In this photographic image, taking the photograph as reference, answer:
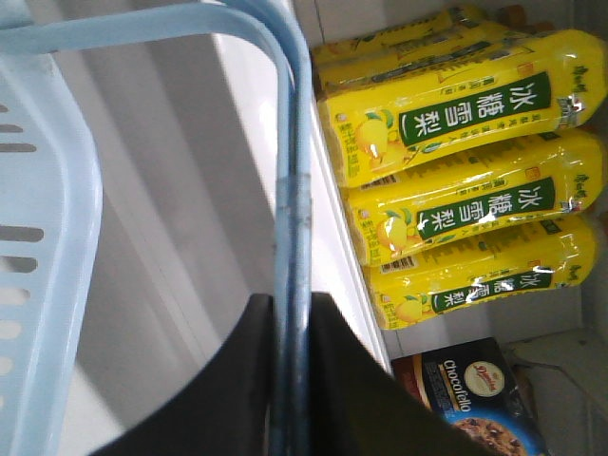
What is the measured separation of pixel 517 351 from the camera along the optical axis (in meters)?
0.637

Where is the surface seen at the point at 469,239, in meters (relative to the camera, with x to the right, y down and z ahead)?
(0.142, 0.025, 0.380)

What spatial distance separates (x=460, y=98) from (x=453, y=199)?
0.242 feet

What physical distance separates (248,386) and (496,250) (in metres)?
0.344

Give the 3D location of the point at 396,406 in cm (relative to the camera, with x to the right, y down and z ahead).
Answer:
(1.5, 2.8, 6.8)

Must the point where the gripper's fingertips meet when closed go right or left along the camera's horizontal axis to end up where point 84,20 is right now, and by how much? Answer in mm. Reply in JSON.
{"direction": "left", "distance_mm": 63}

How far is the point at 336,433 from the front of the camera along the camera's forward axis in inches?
2.45

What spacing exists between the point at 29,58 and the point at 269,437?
0.141 meters

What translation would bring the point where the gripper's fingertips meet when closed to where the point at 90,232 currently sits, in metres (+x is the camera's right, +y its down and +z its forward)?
(-0.088, -0.020, 0.083)

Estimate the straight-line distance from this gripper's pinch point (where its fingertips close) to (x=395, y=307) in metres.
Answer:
0.268

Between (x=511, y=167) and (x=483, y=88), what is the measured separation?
0.066 metres

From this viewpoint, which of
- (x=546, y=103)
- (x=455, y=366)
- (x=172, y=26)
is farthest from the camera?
(x=455, y=366)

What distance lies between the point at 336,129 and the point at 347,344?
0.226 m

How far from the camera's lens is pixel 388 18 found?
1.571ft

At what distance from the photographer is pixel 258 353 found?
0.085 m

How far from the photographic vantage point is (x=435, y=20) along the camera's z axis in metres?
0.463

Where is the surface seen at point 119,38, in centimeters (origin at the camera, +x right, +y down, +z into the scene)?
(-5.2, -5.0, 13.9)

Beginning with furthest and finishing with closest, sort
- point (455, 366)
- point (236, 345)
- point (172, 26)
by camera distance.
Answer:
point (455, 366) > point (172, 26) > point (236, 345)

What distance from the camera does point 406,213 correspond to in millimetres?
334

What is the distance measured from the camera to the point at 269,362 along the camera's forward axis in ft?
0.277

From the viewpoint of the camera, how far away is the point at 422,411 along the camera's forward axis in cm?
6.7

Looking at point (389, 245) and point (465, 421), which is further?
point (465, 421)

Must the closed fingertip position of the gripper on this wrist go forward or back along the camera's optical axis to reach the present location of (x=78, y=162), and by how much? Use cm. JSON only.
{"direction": "forward", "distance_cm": 7.3}

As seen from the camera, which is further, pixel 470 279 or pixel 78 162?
pixel 470 279

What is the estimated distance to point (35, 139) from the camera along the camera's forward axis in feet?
0.597

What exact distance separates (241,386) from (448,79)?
26.8 centimetres

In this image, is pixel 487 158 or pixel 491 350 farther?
pixel 491 350
